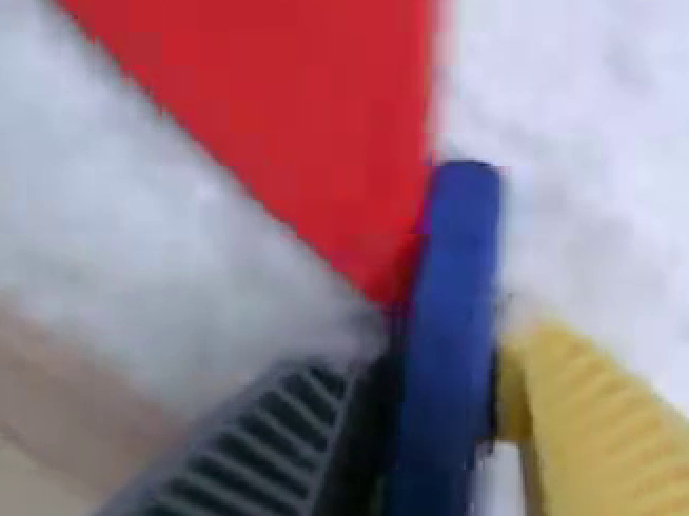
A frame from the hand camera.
(1) depth of the spot at pixel [321, 449]
(in centimetres) Number only.
Solution: 10.4
(2) How far apart are the spot at pixel [310, 104] and the spot at pixel [277, 228] in real space, point to point in centimetres? Number only.
Solution: 1.7
(3) From the spot at pixel [68, 458], how far is the spot at pixel [373, 47] in centimetres? Number only.
Solution: 6.8
(4) In this image, is the spot at pixel [310, 104] over 21 cm away from the camera?
Solution: No.
(5) How far back from the lens is the spot at pixel [53, 217] in centimetres? Number only.
Solution: 12.2
(6) How far does the spot at pixel [373, 47] lie from the point of view of this shot in centimetres? Number only.
Solution: 10.7
